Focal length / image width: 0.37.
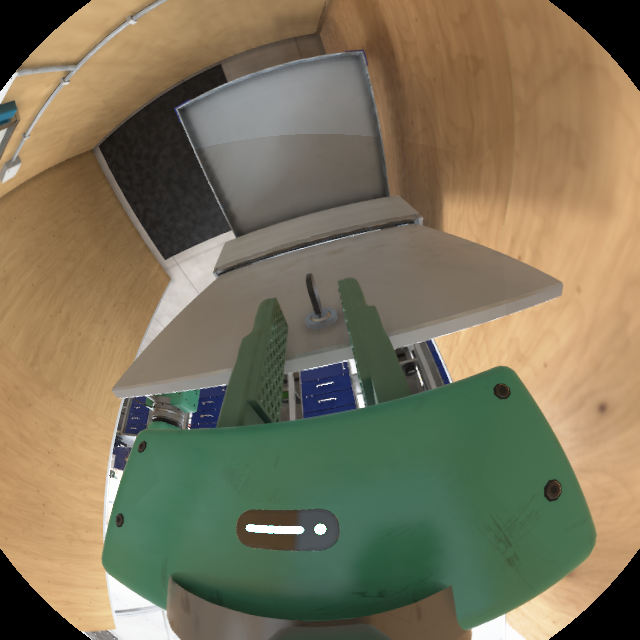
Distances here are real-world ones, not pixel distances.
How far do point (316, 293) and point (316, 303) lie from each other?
1.1cm

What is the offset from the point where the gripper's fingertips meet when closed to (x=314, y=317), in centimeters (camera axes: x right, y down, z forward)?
(0.1, 1.4, 2.8)

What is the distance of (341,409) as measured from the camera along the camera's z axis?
1812 millimetres

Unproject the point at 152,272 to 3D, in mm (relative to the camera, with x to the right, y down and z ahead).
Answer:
(-1161, -329, 1335)

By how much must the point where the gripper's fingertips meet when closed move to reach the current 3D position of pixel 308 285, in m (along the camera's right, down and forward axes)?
(-0.002, -0.007, 0.007)

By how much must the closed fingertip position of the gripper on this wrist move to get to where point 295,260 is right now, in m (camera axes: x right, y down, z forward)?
(-0.035, -0.083, 0.239)

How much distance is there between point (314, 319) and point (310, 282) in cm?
3.0

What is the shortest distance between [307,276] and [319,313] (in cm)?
2.7

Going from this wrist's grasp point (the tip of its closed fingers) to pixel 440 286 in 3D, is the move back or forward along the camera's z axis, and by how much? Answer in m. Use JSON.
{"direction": "forward", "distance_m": 0.028}

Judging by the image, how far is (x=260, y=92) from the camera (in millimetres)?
327

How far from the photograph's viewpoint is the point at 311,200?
0.54 meters

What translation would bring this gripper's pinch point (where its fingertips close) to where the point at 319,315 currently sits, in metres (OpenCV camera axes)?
(0.005, 0.013, 0.025)

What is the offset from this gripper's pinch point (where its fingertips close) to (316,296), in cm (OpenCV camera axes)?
(0.3, 0.0, 1.4)

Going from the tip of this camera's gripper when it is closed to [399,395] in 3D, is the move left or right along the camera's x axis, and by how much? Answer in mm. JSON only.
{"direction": "right", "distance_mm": 27}

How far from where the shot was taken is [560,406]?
0.19 meters

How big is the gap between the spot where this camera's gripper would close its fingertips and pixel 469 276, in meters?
0.14

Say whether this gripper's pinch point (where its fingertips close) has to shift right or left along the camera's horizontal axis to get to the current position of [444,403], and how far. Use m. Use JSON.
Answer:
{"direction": "right", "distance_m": 0.031}

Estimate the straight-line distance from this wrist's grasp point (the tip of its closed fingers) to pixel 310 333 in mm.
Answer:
32

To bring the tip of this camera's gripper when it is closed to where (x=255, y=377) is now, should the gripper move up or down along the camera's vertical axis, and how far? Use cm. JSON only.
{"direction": "down", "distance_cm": 3.7}

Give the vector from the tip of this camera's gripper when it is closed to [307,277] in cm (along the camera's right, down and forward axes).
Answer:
(-0.3, -1.3, 1.3)
